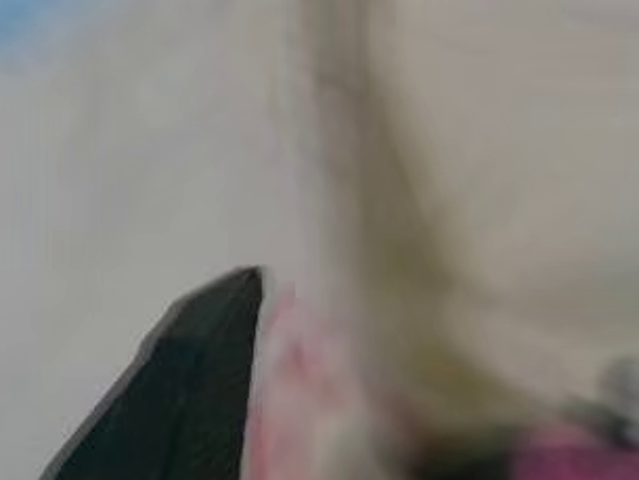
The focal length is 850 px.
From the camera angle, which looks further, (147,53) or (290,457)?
(147,53)

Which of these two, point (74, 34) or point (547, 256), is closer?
point (547, 256)

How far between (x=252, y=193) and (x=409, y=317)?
0.154 ft

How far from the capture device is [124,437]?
79 mm

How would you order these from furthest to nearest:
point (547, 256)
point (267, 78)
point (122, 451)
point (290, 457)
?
point (267, 78) > point (547, 256) > point (290, 457) > point (122, 451)

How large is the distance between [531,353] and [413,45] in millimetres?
142

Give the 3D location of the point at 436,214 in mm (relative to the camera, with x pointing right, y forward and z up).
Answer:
(29, 205, 6)

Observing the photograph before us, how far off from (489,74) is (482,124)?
0.03 meters

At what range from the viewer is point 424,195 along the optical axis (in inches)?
8.36

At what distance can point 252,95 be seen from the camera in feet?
0.73

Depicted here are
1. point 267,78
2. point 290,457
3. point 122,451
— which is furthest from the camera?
point 267,78

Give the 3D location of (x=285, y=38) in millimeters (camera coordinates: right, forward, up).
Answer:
(-9, 238, 57)

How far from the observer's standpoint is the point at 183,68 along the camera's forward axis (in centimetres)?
23.5

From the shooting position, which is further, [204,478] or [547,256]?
[547,256]

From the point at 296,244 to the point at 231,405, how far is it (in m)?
0.09

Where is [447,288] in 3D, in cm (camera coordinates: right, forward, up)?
(2.8, 18.6, -1.0)

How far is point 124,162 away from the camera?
0.22 meters

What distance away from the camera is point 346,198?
7.90 inches

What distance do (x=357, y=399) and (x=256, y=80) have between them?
0.344ft

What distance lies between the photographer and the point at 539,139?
0.710 feet

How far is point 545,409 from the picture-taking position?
0.501ft

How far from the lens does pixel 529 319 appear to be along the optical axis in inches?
6.74

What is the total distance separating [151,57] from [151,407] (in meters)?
0.18
